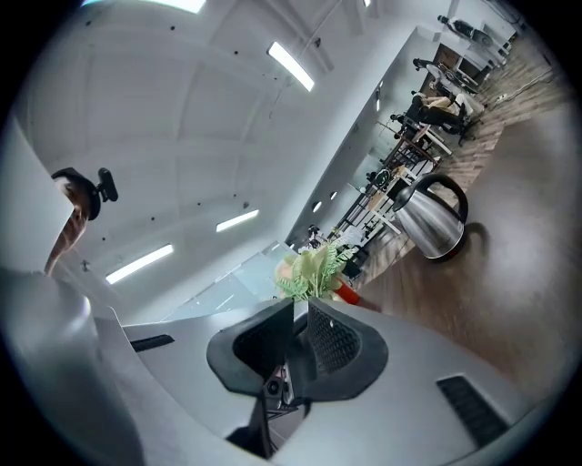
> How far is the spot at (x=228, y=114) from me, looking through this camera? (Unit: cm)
183 centimeters
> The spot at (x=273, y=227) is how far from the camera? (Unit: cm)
463 centimeters
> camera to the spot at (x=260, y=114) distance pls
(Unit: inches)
89 inches
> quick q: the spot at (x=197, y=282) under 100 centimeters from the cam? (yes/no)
No
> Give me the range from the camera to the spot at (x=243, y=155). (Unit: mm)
2745 millimeters
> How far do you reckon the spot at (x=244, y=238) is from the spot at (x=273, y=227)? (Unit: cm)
108 centimeters
